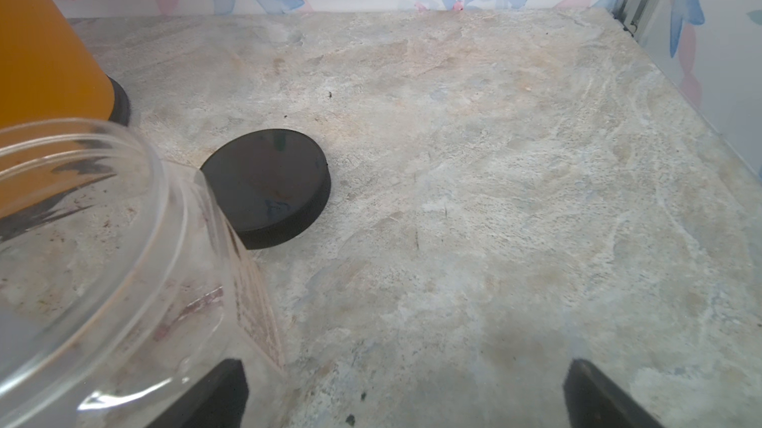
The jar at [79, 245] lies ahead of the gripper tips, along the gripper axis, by 11 cm.
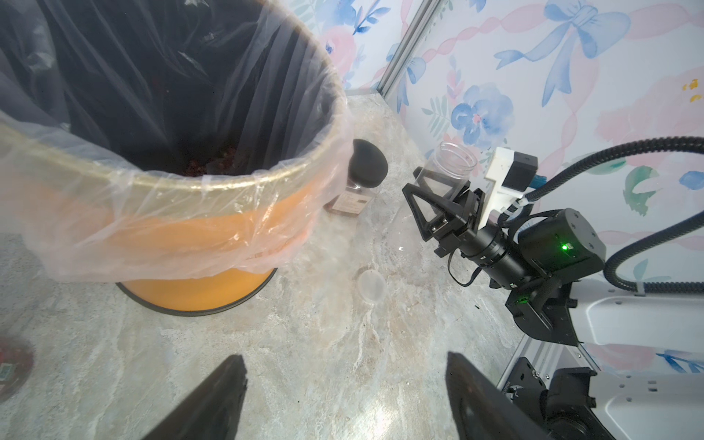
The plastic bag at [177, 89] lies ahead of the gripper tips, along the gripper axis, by 25 cm.
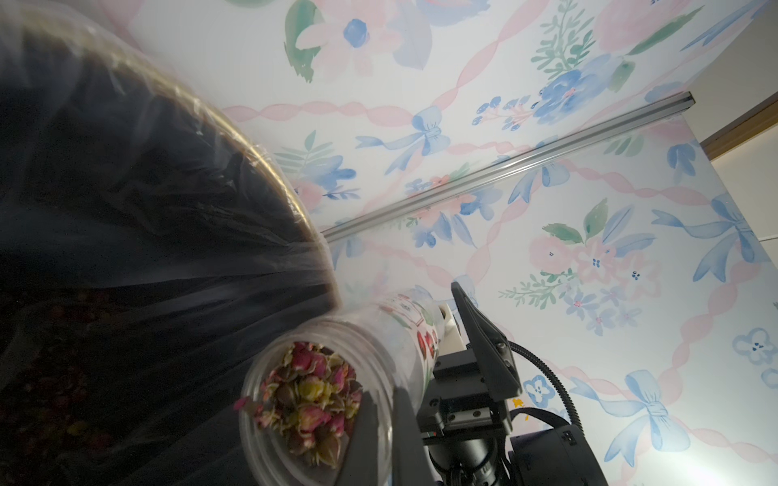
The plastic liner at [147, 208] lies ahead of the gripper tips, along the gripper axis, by 10 cm.
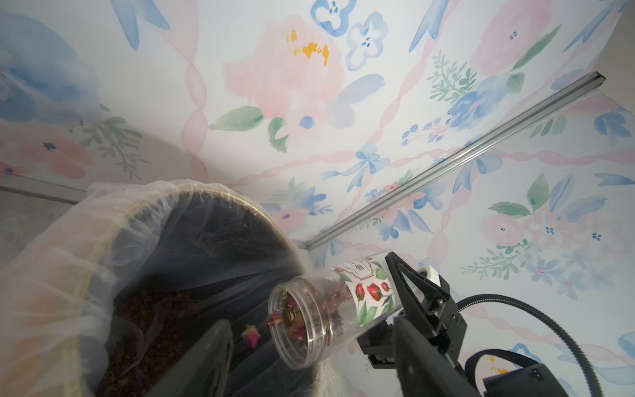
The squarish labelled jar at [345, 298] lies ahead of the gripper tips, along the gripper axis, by 7 cm.
